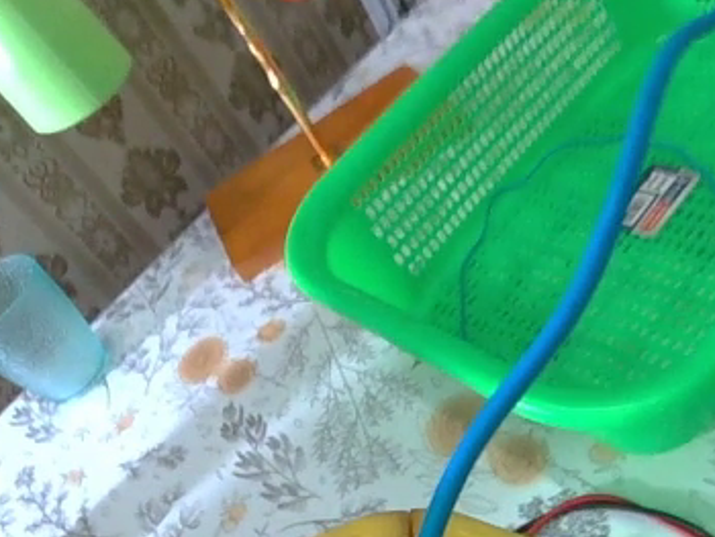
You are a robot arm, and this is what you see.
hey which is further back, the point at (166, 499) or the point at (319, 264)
point at (166, 499)
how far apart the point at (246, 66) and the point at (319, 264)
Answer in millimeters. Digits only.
415
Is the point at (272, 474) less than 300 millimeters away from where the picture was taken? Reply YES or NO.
NO
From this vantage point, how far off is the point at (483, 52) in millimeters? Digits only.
502
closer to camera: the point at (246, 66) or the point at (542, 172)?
point at (542, 172)
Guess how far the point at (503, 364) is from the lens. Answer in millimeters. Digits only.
324
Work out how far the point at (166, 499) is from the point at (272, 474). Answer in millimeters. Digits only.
75
